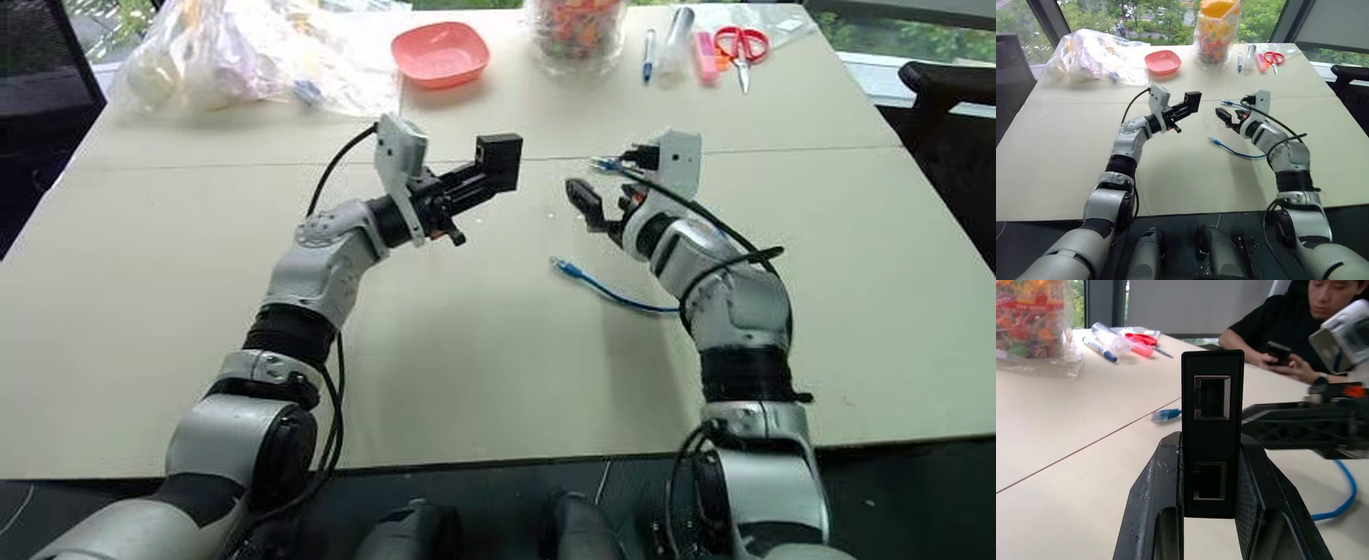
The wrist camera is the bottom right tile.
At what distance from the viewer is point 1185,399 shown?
8.0 centimetres

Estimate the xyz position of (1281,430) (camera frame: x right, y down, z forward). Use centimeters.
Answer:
(6.4, 0.7, 14.9)

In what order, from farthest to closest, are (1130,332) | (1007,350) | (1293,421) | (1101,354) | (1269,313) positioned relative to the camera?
1. (1269,313)
2. (1130,332)
3. (1101,354)
4. (1007,350)
5. (1293,421)

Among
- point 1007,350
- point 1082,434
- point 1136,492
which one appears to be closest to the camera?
point 1136,492

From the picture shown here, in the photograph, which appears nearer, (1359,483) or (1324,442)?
(1324,442)

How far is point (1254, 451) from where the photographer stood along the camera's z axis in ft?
0.250

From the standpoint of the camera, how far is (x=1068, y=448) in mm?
233

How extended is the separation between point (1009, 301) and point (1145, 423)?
0.849ft

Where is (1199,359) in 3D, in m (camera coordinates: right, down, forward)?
(0.006, -0.020, 0.077)

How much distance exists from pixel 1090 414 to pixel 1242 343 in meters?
0.780

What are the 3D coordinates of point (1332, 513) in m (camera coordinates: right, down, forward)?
(0.139, 0.087, 0.212)

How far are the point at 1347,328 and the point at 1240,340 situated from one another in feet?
2.690

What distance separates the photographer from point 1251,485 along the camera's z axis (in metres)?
0.064

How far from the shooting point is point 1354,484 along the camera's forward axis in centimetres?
25.8

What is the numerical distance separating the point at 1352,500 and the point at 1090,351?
51.2cm

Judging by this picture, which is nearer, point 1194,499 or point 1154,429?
point 1194,499

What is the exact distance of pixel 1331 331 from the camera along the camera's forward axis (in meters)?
0.171

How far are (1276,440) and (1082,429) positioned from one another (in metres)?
0.209

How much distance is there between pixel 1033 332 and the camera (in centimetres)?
35.0

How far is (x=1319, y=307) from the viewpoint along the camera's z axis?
2.700 feet

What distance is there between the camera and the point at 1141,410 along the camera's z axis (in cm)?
32.9

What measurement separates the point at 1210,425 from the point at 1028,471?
0.190 meters
